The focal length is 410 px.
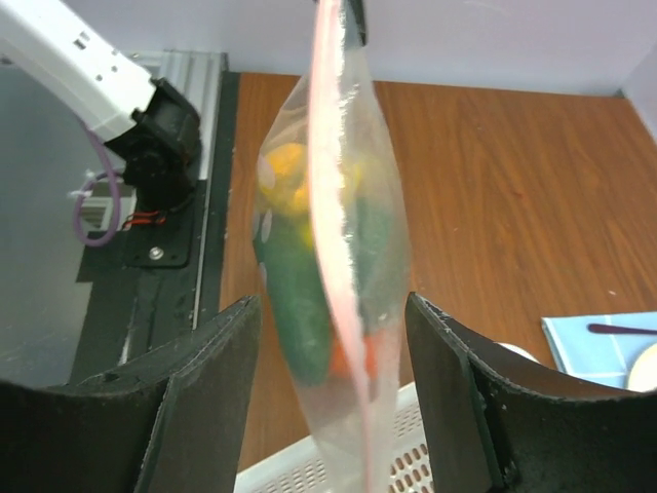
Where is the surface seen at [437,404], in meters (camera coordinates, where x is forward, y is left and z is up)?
(0.102, -0.026, -0.038)

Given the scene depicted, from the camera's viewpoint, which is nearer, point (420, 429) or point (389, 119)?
point (420, 429)

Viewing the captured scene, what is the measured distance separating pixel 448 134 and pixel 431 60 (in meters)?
0.16

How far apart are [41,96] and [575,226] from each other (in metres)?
0.78

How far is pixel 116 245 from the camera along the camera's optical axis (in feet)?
1.52

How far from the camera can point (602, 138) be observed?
0.67 m

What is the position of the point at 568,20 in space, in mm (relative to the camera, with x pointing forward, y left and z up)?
(645, -374, 376)

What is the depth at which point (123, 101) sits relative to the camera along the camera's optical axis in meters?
0.35

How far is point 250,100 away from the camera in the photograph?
617 millimetres

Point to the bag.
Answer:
(329, 289)

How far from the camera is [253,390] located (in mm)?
408

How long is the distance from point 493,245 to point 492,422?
0.50m

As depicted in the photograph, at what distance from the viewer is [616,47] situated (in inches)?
27.32

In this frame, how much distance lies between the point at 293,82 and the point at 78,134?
0.32 m

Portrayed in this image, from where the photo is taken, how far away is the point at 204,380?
8.5cm

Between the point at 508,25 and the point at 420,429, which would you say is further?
the point at 508,25

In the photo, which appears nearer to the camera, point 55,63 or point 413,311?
point 413,311

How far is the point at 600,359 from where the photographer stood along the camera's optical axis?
46.3cm
